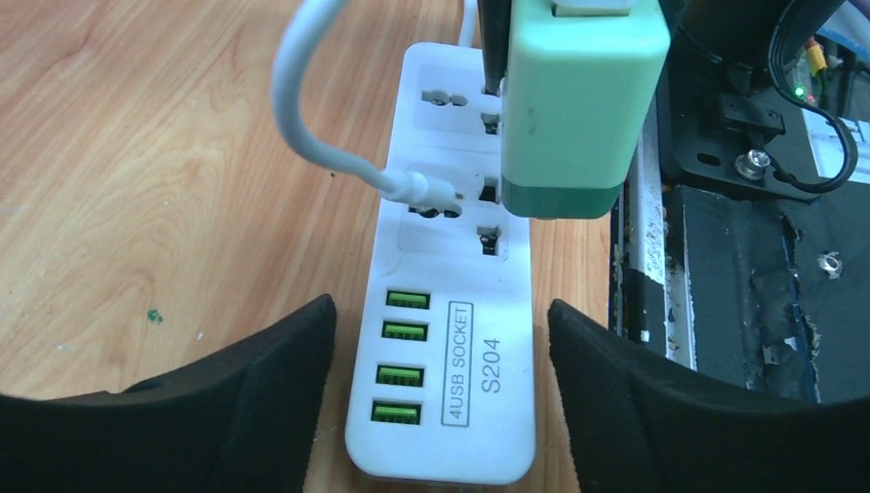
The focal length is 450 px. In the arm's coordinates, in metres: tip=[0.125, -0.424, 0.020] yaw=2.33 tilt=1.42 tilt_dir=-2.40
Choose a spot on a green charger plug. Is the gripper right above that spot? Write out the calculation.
Green charger plug: pixel (584, 57)
Spot straight below the gripper: (440, 306)
Error right in the picture ≈ 0.016 m
Error up in the picture ≈ 0.002 m
Picture right, in the arm's axes = (cos(yaw), sin(yaw)) = (cos(2.33), sin(2.33)) = (-0.688, 0.725)
Picture up, in the arm's axes = (-sin(yaw), cos(yaw)) = (-0.725, -0.688)
Move = error right · picture right + error up · picture up = 0.016 · (-0.688, 0.725) + 0.002 · (-0.725, -0.688) = (-0.012, 0.010) m
Target = tip + move = (0.125, -0.424) + (-0.012, 0.010) = (0.113, -0.414) m
Distance to move = √((-0.012)² + 0.010²) = 0.016 m
Lined up (within 0.02 m)? 0.016 < 0.02, so yes
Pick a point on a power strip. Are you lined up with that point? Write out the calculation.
Power strip: pixel (439, 428)
Spot straight below the gripper: (440, 306)
Error right in the picture ≈ -0.002 m
Error up in the picture ≈ -0.042 m
Picture right, in the arm's axes = (cos(yaw), sin(yaw)) = (cos(2.33), sin(2.33)) = (-0.688, 0.725)
Picture up, in the arm's axes = (-sin(yaw), cos(yaw)) = (-0.725, -0.688)
Move = error right · picture right + error up · picture up = -0.002 · (-0.688, 0.725) + (-0.042) · (-0.725, -0.688) = (0.032, 0.027) m
Target = tip + move = (0.125, -0.424) + (0.032, 0.027) = (0.157, -0.397) m
Distance to move = √(0.032² + 0.027²) = 0.042 m
Lined up (within 0.02 m)? 0.042 ≥ 0.02, so no
